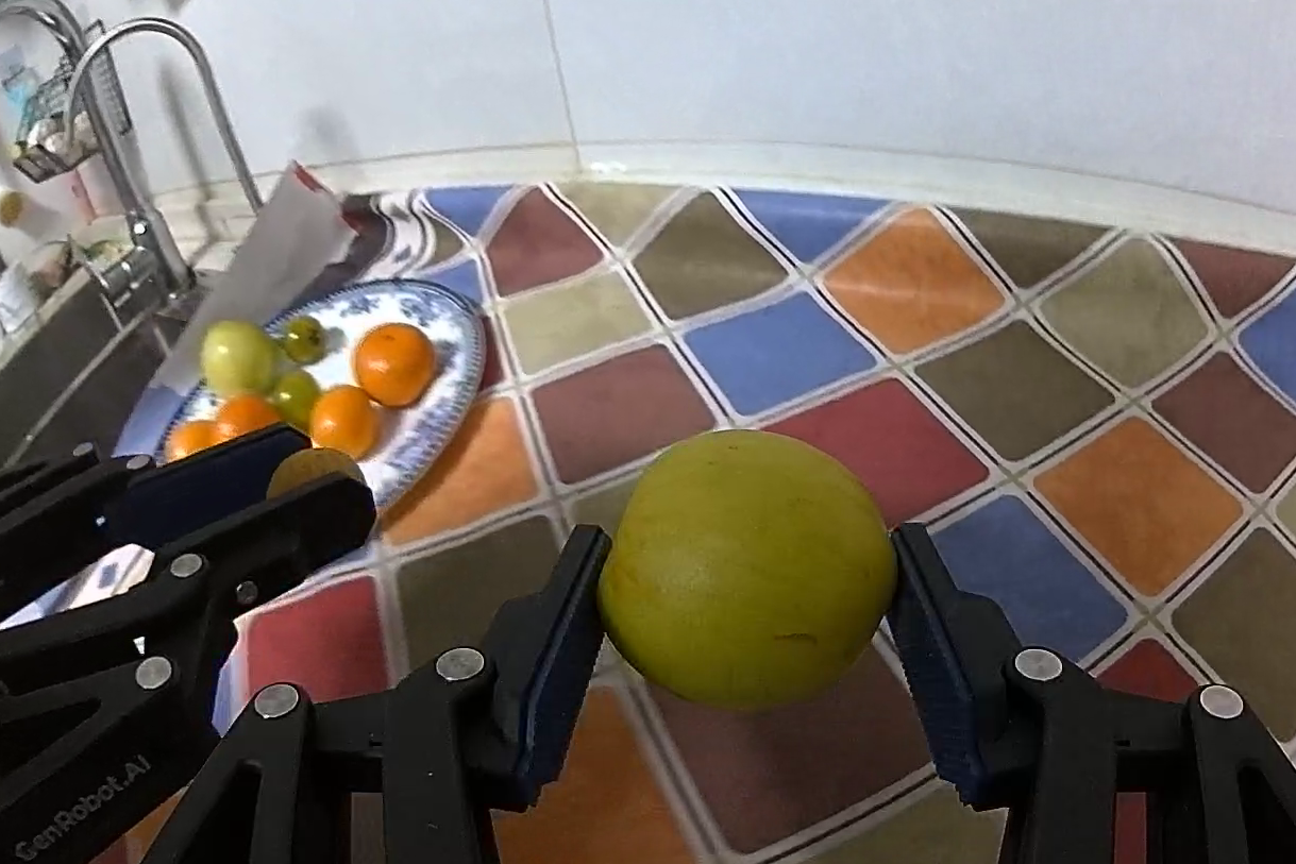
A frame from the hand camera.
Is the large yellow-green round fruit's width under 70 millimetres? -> yes
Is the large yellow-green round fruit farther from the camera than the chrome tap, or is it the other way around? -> chrome tap
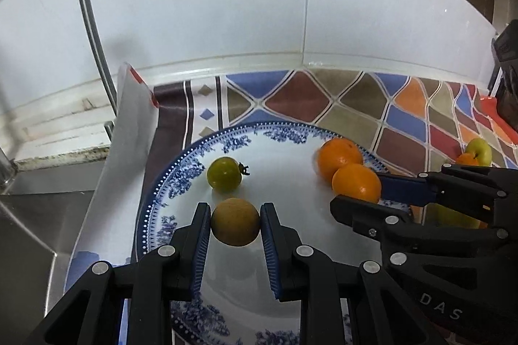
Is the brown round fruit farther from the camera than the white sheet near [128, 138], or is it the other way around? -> white sheet
